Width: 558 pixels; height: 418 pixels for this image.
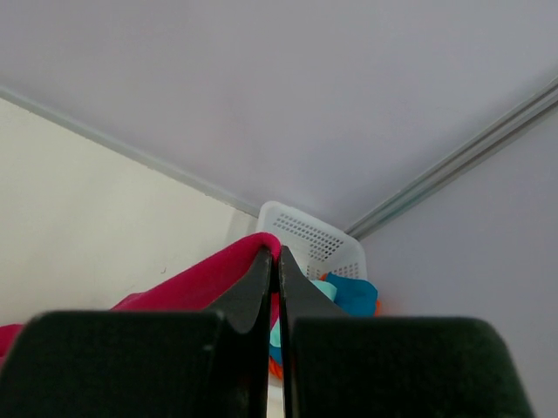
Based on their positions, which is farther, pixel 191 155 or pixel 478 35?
pixel 191 155

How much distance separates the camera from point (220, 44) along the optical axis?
0.518 m

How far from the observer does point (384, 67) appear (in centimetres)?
51.2

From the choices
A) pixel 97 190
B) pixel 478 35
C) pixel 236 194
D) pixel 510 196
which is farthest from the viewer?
pixel 236 194

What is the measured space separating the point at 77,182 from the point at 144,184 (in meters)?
0.117

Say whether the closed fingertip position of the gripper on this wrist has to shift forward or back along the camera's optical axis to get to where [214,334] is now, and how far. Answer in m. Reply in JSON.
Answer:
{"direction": "back", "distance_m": 0.115}

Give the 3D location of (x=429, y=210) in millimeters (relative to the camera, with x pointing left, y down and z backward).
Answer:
(-284, 3, -648)

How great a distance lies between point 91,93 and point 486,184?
706 mm

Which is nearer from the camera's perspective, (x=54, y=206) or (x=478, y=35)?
(x=478, y=35)

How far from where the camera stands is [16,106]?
62.4 centimetres

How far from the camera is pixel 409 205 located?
0.694 m

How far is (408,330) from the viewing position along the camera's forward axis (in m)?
0.032

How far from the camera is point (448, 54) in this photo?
485mm

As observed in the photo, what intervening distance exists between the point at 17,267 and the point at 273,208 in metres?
0.425

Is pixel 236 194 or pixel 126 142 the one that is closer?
pixel 126 142

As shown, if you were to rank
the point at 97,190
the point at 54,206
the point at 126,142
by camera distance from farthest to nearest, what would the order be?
the point at 126,142, the point at 97,190, the point at 54,206

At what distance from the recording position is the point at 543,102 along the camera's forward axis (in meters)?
0.501

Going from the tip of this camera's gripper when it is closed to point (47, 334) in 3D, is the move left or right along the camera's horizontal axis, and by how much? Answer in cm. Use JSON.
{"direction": "left", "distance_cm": 1.9}

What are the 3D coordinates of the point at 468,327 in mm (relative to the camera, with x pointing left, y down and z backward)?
(-18, 12, -33)

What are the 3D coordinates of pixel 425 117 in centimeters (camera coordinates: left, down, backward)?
(-24.1, -15.3, -56.7)

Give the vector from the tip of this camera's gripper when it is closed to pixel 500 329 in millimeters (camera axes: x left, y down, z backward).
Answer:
(-291, 140, -293)

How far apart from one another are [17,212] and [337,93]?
545 mm

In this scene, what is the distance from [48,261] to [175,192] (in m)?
0.260

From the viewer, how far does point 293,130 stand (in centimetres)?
62.3

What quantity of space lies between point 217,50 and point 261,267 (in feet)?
1.637

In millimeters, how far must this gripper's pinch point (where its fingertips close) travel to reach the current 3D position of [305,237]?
601

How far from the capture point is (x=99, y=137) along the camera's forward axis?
0.679 meters
